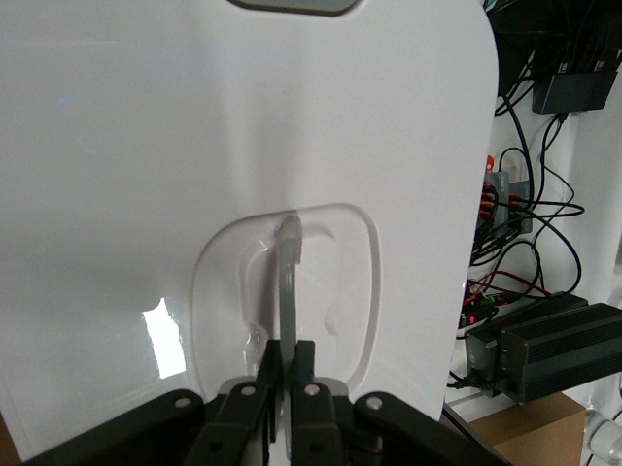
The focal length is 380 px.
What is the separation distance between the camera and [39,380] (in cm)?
15.9

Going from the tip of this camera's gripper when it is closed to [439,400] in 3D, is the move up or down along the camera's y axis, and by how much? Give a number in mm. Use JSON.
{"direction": "down", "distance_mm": 52}

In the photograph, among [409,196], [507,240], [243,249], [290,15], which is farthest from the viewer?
[507,240]

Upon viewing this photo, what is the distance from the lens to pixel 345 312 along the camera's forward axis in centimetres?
20.5

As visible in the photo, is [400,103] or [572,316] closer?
[400,103]

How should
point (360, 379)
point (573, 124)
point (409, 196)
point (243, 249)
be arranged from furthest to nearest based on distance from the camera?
1. point (573, 124)
2. point (360, 379)
3. point (409, 196)
4. point (243, 249)

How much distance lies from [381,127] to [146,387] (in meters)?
0.165

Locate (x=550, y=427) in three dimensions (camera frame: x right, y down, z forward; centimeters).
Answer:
(48.1, 38.7, 75.8)

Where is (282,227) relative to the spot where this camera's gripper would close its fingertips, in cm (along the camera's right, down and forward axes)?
(-0.4, -6.6, 0.5)

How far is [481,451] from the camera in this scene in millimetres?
91

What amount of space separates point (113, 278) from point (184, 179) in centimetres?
5.2

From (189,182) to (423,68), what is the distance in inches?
4.60

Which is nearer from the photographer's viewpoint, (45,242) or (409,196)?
(45,242)

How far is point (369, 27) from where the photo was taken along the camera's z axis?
15.9 centimetres

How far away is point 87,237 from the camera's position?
0.152 metres

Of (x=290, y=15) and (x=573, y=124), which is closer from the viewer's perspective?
(x=290, y=15)

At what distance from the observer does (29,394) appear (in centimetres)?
15.9

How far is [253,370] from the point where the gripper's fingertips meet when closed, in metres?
0.032

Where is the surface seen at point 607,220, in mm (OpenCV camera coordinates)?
(621, -34, 788)

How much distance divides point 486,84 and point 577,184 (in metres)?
0.701

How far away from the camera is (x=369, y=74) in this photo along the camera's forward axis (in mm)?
166

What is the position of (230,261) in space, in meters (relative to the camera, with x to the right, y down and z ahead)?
(-0.038, 0.011, 0.171)

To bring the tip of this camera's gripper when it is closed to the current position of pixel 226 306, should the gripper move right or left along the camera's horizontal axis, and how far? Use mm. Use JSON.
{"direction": "left", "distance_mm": 30}

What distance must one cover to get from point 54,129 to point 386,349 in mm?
193

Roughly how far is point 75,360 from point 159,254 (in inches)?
2.34

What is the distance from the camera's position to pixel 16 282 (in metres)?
0.146

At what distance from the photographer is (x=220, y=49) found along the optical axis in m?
0.143
